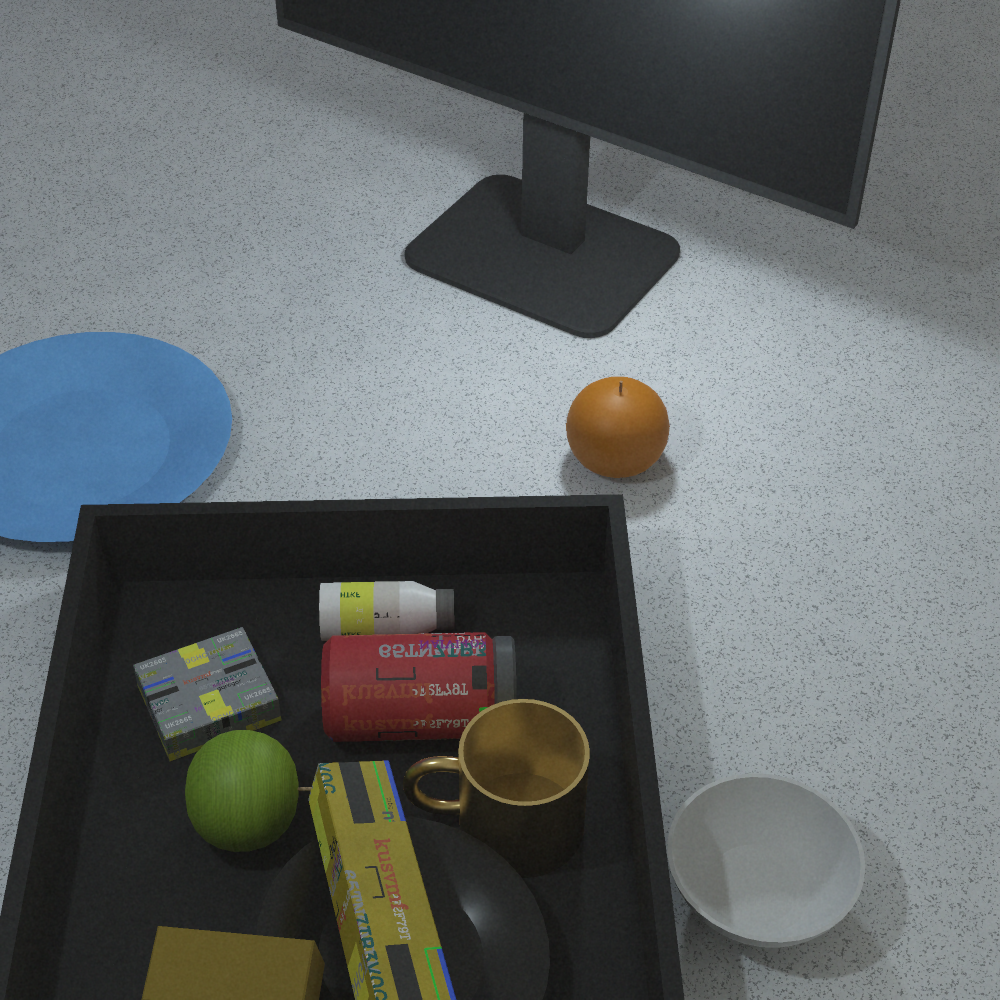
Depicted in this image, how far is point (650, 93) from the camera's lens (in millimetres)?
1395

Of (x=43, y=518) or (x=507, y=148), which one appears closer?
(x=43, y=518)

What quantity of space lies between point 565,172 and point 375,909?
761mm

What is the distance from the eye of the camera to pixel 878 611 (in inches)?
50.27

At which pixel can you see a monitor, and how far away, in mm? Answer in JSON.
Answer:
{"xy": [638, 91], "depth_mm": 1400}

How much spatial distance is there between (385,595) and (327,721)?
4.70 inches

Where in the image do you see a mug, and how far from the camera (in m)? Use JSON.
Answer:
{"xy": [516, 769], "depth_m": 1.158}

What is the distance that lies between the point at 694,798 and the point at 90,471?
1.884 ft

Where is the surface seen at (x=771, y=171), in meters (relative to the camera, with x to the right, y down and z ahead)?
(0.221, -0.267, 1.376)

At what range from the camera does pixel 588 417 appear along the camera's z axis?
1.331 meters

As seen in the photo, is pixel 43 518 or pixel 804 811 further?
pixel 43 518

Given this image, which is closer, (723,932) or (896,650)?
(723,932)

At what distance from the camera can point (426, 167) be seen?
1.686m

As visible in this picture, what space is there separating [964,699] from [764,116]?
48.3 centimetres

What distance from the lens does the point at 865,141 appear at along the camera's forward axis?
51.59 inches

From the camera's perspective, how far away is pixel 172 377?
1438 millimetres

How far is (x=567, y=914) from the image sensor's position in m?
1.089

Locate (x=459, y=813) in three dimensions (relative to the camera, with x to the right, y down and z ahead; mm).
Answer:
(-27, 207, 1119)

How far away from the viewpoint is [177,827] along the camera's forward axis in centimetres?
113.3
